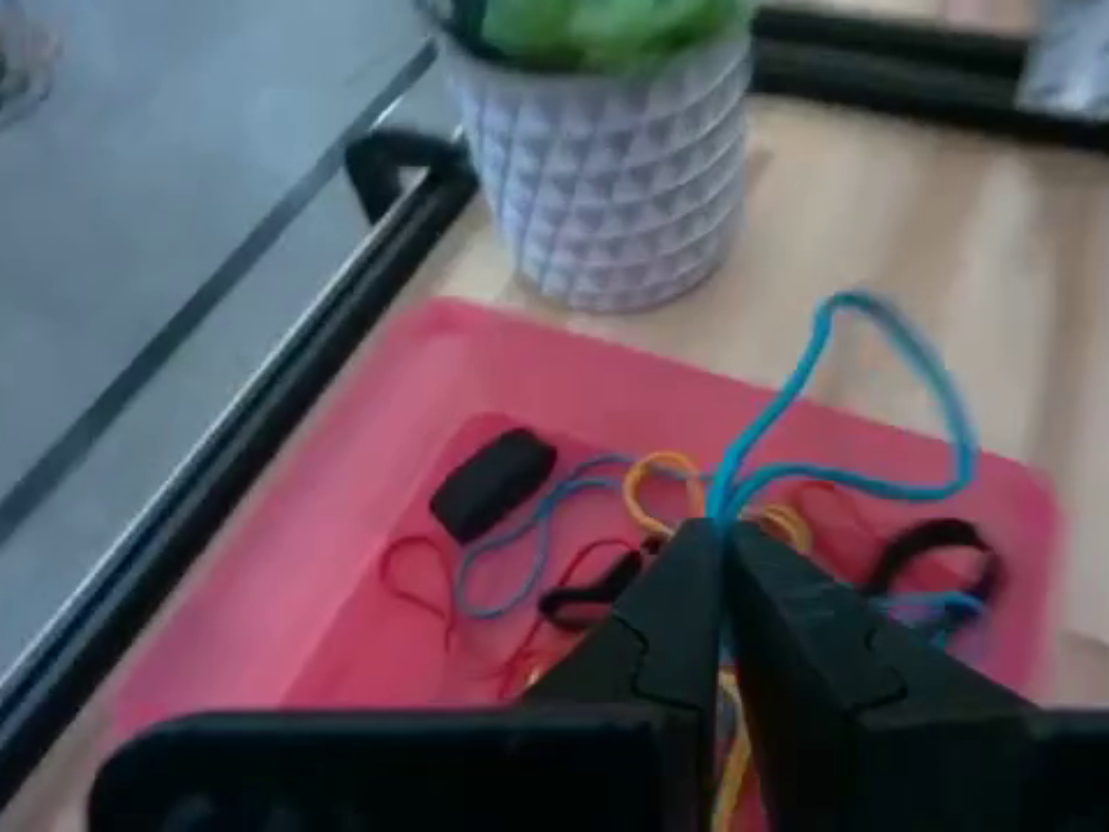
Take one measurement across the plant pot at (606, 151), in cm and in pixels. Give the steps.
Actual size ≈ 11.4 cm
Edges: (480, 175), (743, 169)
Size in pixels = √((743 − 480)² + (175 − 169)²) = 263 px
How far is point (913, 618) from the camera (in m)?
0.265
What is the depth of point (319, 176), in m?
1.583
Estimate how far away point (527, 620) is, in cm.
28.7
